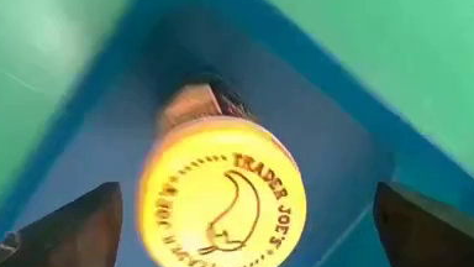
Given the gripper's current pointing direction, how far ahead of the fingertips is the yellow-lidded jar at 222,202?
roughly 0.6 cm
